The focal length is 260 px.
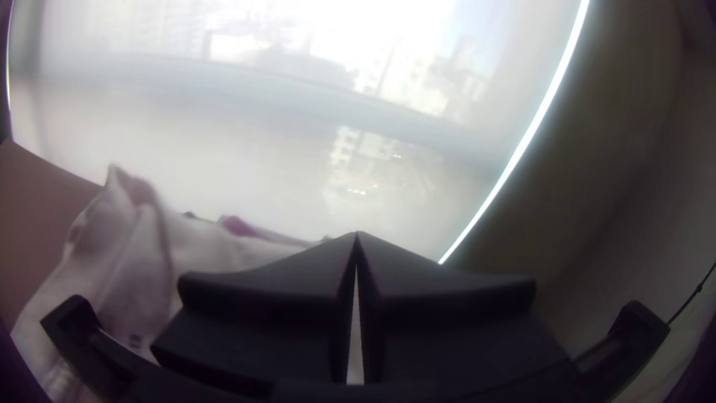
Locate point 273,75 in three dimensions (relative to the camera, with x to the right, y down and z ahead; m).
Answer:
(-0.155, -0.173, 0.425)

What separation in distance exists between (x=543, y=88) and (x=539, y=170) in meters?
0.197

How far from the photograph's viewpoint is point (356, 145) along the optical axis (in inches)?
19.85

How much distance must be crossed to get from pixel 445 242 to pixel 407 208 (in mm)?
197

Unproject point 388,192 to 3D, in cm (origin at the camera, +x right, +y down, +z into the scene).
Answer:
(6.7, 4.7, 56.7)

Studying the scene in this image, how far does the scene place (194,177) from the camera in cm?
49.0

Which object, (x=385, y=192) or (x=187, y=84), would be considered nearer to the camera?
(x=187, y=84)

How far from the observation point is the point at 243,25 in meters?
0.367

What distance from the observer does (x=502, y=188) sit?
22.96 inches

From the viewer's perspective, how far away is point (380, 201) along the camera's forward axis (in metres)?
0.579

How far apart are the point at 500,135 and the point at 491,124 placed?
0.135ft

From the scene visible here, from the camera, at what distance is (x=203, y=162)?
1.577 feet

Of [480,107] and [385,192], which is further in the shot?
[385,192]

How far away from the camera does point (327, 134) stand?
0.490 meters

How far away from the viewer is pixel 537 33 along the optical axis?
364 millimetres

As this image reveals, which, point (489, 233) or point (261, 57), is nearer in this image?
point (261, 57)

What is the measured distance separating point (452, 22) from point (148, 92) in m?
0.622

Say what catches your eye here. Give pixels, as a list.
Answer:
- cream cloth [127, 261]
